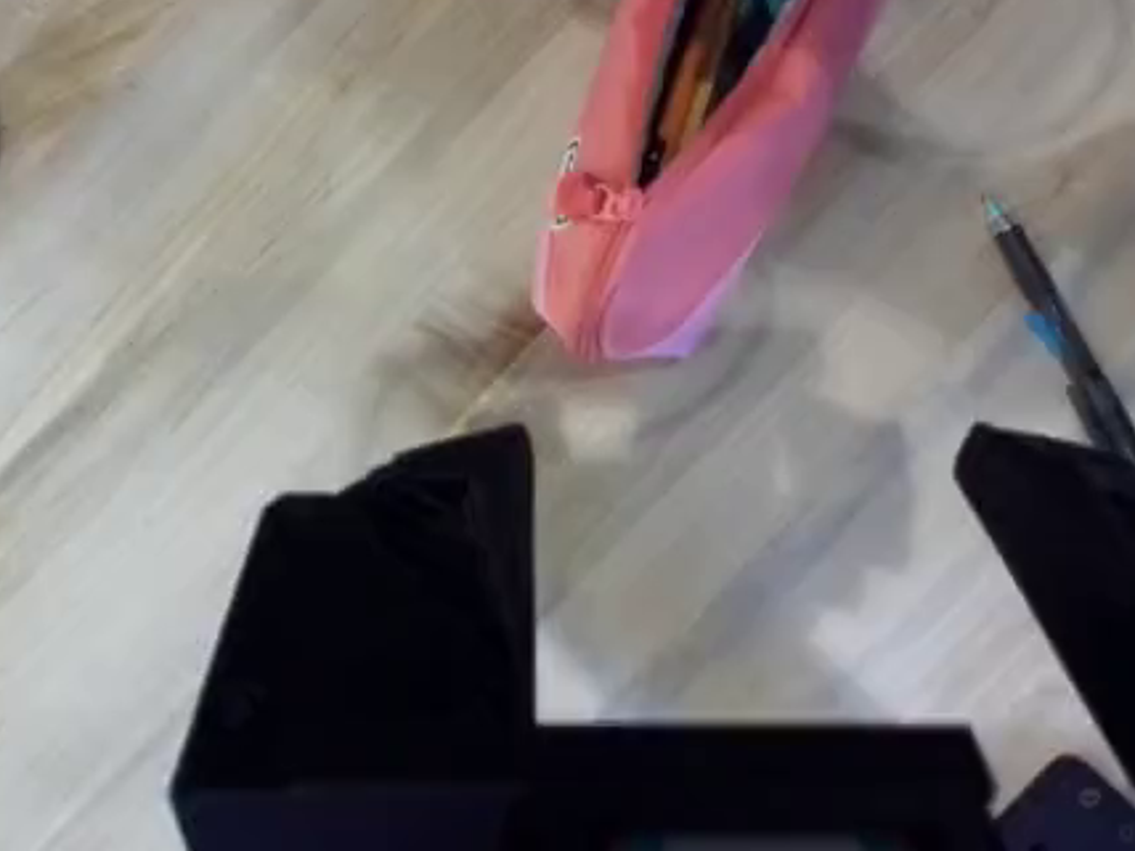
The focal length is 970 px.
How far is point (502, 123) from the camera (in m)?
0.443
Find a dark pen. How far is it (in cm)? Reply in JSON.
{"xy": [1054, 332], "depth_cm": 41.9}
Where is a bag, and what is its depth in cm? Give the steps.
Location: (719, 136)
Edges: (599, 60), (806, 155)
Size in the image = sqrt((806 - 599)^2 + (155 - 60)^2) = 228 px
Actual size: about 8.6 cm
Distance = focal length * actual size / size in the image = 970 * 8.6 / 228 = 36.6 cm
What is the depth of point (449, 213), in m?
0.443
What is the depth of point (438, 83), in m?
0.446
